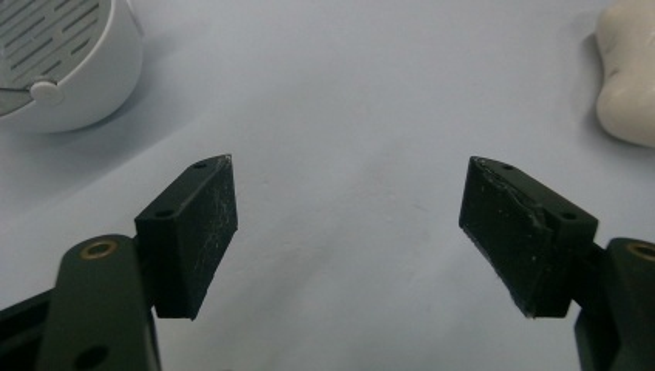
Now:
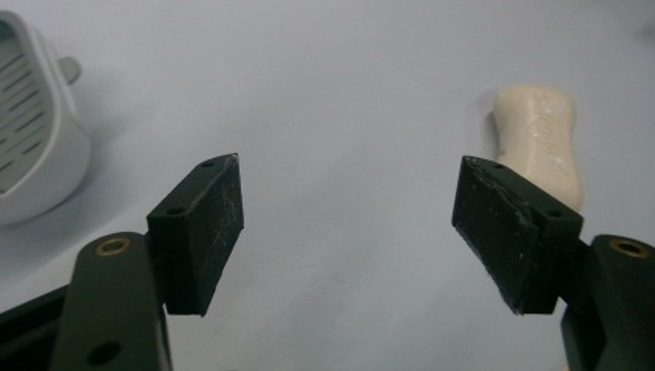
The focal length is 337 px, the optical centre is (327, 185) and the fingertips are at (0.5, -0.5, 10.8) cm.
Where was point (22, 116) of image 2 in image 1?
[70, 14]
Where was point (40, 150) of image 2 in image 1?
[90, 47]
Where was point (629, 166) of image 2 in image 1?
out of view
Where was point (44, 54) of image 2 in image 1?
out of view
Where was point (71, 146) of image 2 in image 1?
[126, 42]
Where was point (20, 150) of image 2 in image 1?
[69, 50]
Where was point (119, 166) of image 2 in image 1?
[171, 83]
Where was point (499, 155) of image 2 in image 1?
[606, 77]
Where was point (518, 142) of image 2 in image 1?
[638, 57]
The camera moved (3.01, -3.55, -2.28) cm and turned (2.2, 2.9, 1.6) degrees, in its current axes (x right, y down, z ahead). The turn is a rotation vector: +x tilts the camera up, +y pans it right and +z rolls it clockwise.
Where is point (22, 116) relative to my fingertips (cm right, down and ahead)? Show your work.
Same point in image 1: (70, 14)
Lens distortion: small
Corrected for the turn = (70, 14) rotated by (-2.2, -2.9, -1.6) degrees = (42, 31)
Parallax in y = 31 - 116 = -85 px
Pixels from centre = 31 - 185 = -154 px
Depth = (focal length * move down - pixels from centre * move ahead) / parallax = (337 * (-3.55) - (-154) * (-2.28)) / (-85) = (-1196.35 - 351.12) / (-85) = -1547.47 / (-85) = 18.2 cm
Right of the camera ≈ -16.7 cm
Down from the camera ≈ -3.8 cm
From the fingertips = (right, down, depth) - fingertips = (-16.7, -3.8, 18.2) - (0.5, -0.5, 10.8) = (-17.2, -3.3, 7.4) cm
Between the fingers? no
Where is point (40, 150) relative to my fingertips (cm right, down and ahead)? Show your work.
Same point in image 1: (90, 47)
Lens distortion: small
Corrected for the turn = (90, 47) rotated by (-2.2, -2.9, -1.6) degrees = (64, 64)
Parallax in y = 64 - 150 = -86 px
Pixels from centre = 64 - 185 = -121 px
Depth = (focal length * move down - pixels from centre * move ahead) / parallax = (337 * (-3.55) - (-121) * (-2.28)) / (-86) = (-1196.35 - 275.88) / (-86) = -1472.23 / (-86) = 17.1 cm
Right of the camera ≈ -14.7 cm
Down from the camera ≈ -1.8 cm
From the fingertips = (right, down, depth) - fingertips = (-14.7, -1.8, 17.1) - (0.5, -0.5, 10.8) = (-15.2, -1.3, 6.3) cm
Between the fingers? no
